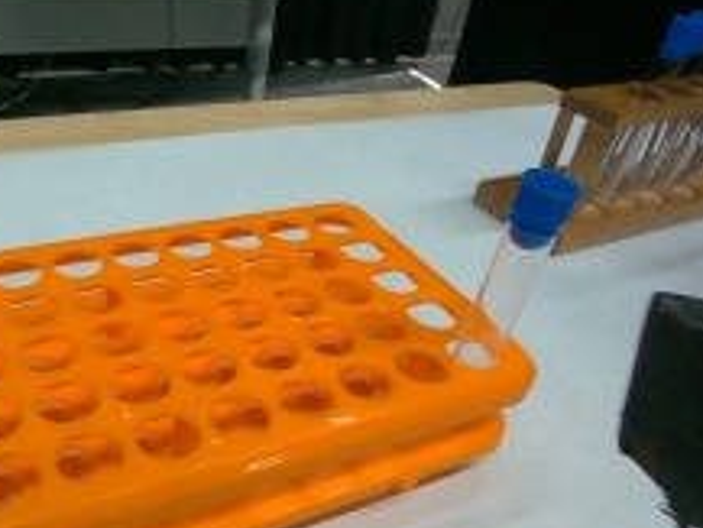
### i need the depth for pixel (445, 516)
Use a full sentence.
The depth of pixel (445, 516) is 251 millimetres.

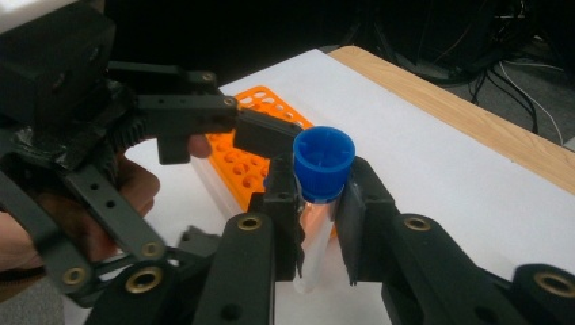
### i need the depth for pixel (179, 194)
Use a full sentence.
The depth of pixel (179, 194) is 368 millimetres.

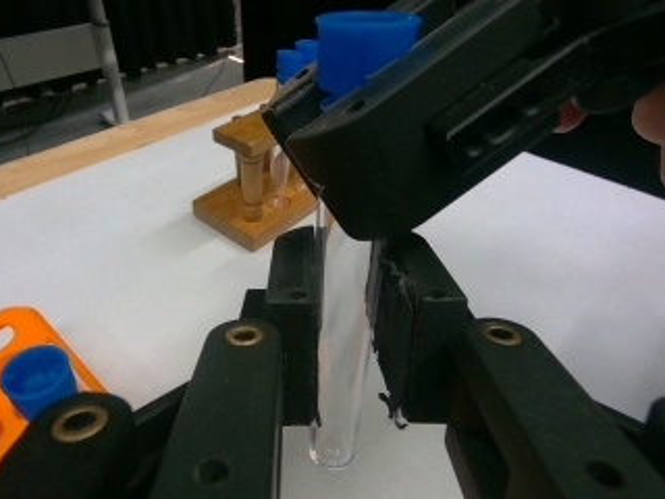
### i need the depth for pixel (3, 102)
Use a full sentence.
The depth of pixel (3, 102) is 1786 millimetres.

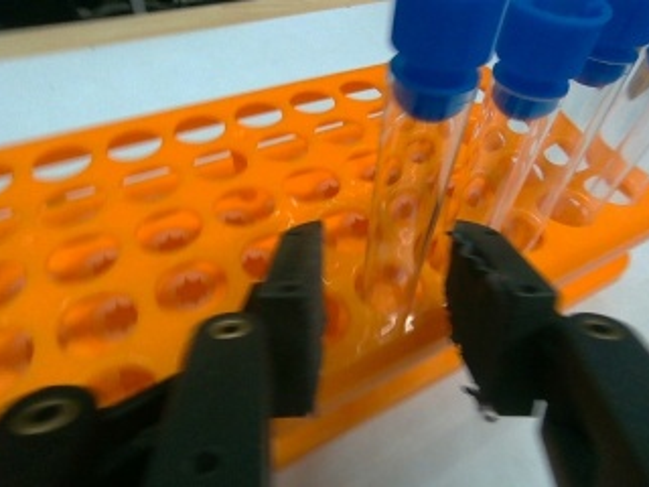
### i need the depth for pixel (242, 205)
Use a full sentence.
The depth of pixel (242, 205) is 136 millimetres.

